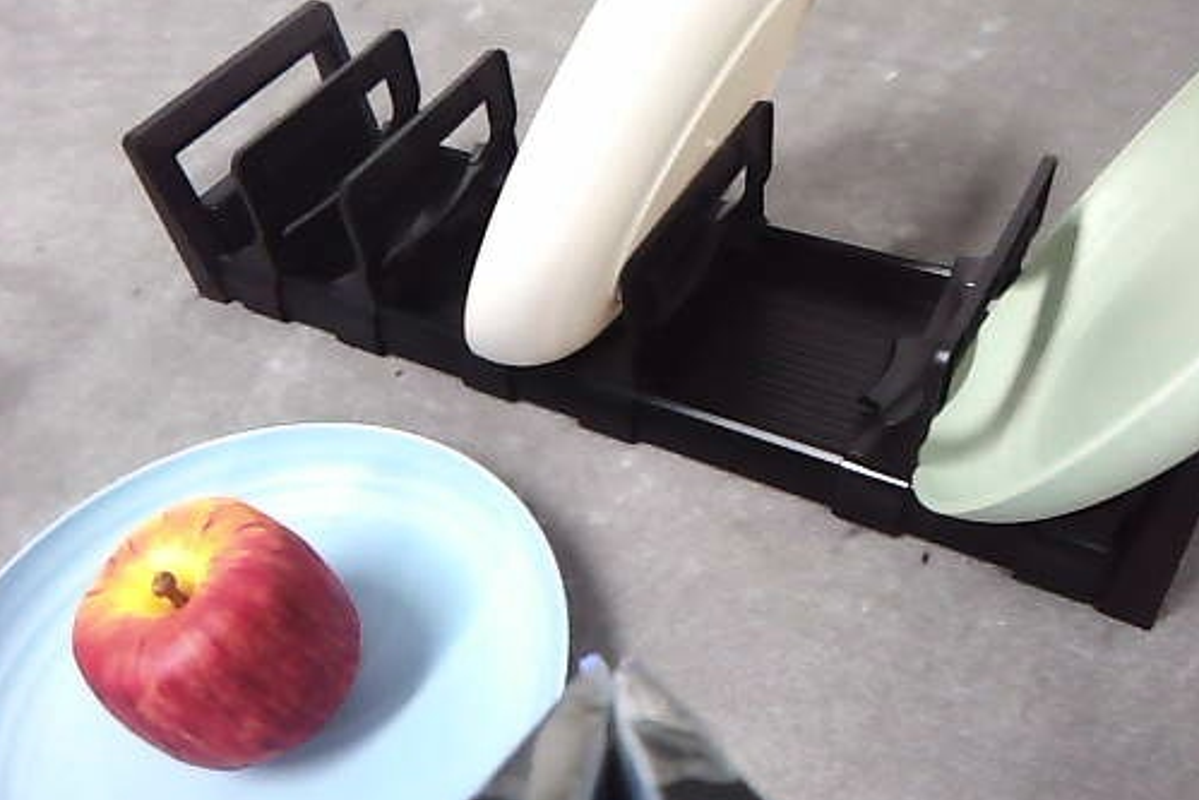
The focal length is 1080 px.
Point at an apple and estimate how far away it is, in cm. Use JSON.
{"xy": [215, 628], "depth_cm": 27.9}
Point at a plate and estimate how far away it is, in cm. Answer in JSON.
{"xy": [438, 613], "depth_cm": 35.6}
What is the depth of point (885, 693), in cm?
32.2
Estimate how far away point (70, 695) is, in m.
0.350
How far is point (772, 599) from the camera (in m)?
0.347
